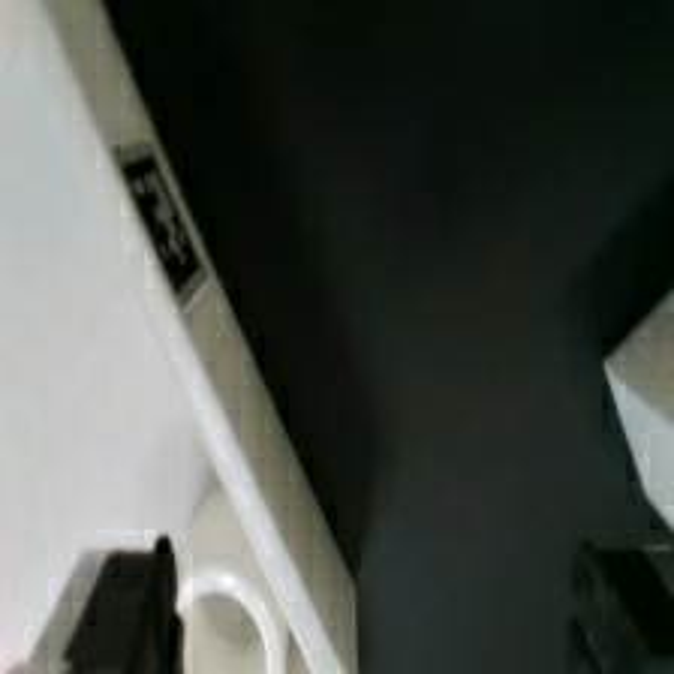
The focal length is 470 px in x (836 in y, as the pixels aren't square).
Q: What's the straight distance from point <142, 170> over to point <437, 561>? Answer in meters.
A: 0.106
Q: I want to know how far point <142, 170> is from the camera. Answer in meters.
A: 0.112
Q: Length of the straight line joining point <215, 338> and point <516, 582>? Answer in meters.
A: 0.103
Q: How far does point <503, 127> sit from point <142, 257>? Answer in meters.
A: 0.095
Q: Is the separation between point <215, 338> and the camera under 0.07 metres? (yes/no)
A: no
